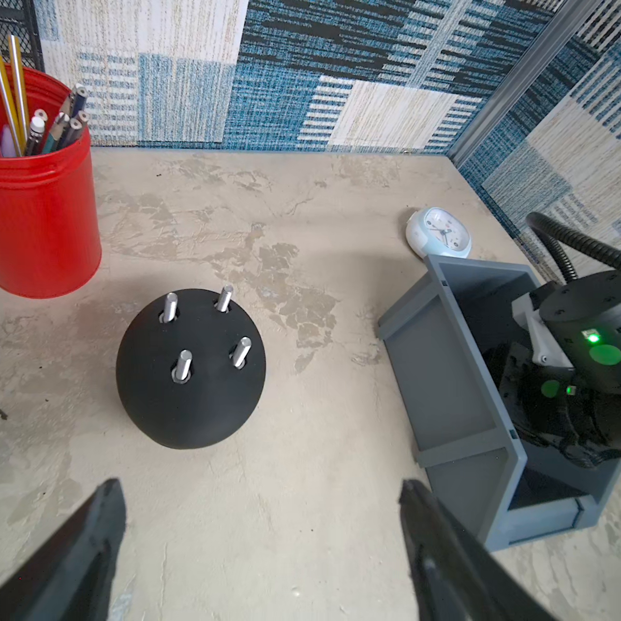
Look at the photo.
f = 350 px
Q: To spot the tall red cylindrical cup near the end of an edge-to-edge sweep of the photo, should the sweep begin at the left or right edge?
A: Right
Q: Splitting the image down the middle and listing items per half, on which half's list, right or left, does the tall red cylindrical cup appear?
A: Left
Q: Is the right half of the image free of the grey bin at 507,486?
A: No
